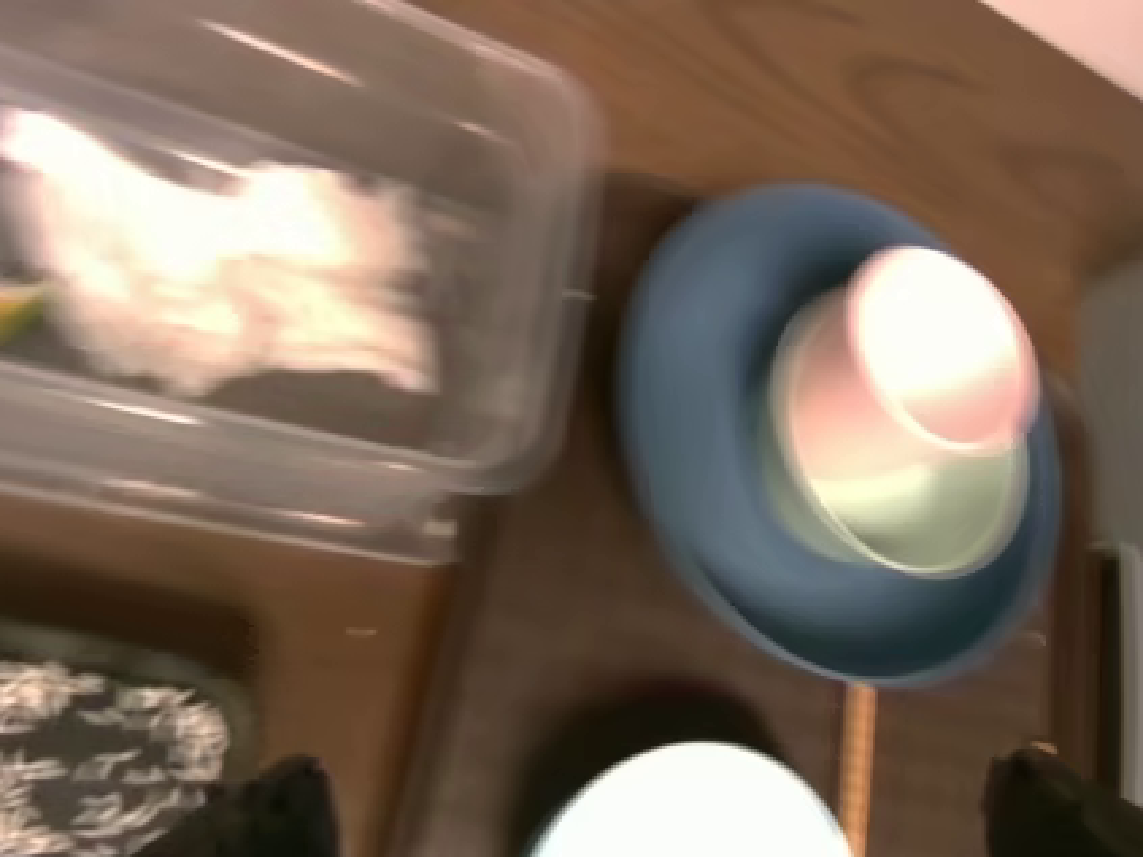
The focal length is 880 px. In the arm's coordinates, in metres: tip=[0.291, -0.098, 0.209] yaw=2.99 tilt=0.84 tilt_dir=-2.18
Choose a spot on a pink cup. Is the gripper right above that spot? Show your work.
Pink cup: pixel (914, 393)
Going straight down, the gripper lands at: (353, 751)
Offset right in the picture ≈ 0.172 m
Offset up in the picture ≈ 0.126 m
Picture right, in the arm's axes = (cos(yaw), sin(yaw)) = (cos(2.99), sin(2.99)) = (-0.989, 0.151)
Picture up, in the arm's axes = (-sin(yaw), cos(yaw)) = (-0.151, -0.989)
Move = offset right × picture right + offset up × picture up = 0.172 × (-0.989, 0.151) + 0.126 × (-0.151, -0.989) = (-0.189, -0.099) m
New position = tip + move = (0.291, -0.098) + (-0.189, -0.099) = (0.102, -0.197) m
Distance to move = √((-0.189)² + (-0.099)²) = 0.213 m
Lined up (within 0.02 m)? 0.213 ≥ 0.02, so no
